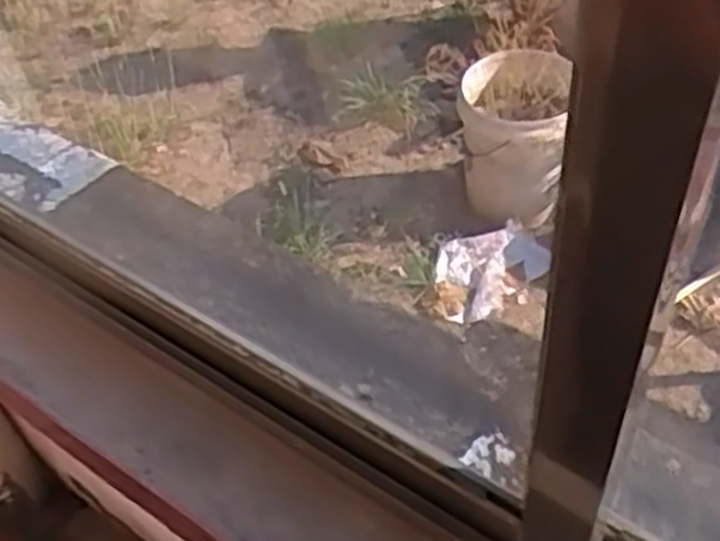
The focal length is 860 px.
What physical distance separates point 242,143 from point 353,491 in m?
1.721

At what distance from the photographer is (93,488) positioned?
1.290 metres

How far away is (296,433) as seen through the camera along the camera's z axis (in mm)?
691

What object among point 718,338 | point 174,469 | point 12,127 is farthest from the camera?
point 718,338

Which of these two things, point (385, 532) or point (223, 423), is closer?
point (385, 532)

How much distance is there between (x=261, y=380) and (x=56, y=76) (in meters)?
2.174

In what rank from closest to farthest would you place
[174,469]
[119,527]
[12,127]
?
[174,469] → [12,127] → [119,527]

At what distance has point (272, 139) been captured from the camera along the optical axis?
2279mm

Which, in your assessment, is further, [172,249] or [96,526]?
[96,526]

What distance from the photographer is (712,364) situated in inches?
70.18

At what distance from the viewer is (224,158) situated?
2.295 meters

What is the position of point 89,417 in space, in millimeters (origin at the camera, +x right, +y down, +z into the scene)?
(-239, 130, 763)

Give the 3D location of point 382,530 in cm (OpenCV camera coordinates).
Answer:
(1.7, 20.1, 65.7)

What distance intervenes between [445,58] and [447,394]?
3.570 ft

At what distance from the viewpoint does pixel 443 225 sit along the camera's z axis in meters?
2.068

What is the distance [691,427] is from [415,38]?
127.4 cm

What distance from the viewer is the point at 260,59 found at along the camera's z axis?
7.854 feet

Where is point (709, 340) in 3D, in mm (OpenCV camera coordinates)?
(742, 149, 1804)

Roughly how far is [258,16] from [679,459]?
2021mm

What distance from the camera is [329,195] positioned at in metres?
2.136

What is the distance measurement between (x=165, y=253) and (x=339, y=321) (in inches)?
8.36

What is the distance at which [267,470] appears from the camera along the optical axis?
2.307 ft

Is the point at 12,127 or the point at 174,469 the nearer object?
the point at 174,469
